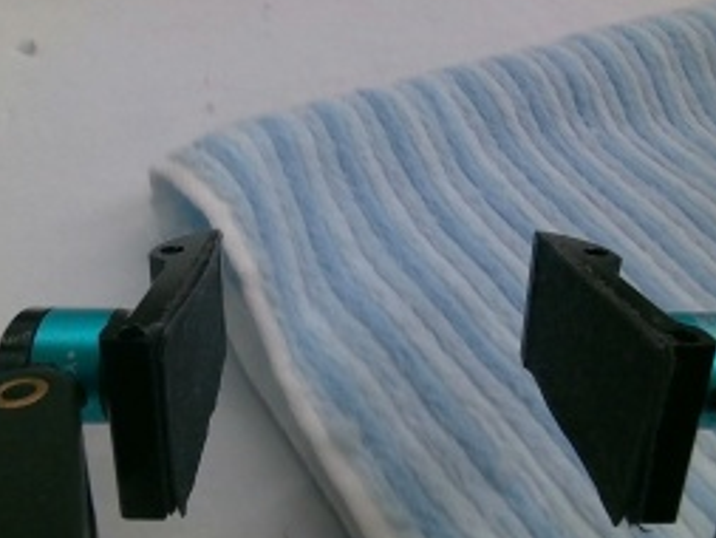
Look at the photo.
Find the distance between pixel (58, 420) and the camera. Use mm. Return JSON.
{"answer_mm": 61}

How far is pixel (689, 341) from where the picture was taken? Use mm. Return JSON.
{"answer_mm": 71}

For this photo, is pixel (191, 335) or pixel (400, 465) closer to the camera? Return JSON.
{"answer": "pixel (191, 335)"}

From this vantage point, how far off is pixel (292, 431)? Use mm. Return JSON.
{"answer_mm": 130}

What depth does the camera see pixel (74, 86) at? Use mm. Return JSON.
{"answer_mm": 175}

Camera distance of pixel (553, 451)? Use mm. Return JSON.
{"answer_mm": 144}

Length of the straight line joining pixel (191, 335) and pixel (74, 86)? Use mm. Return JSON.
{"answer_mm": 130}

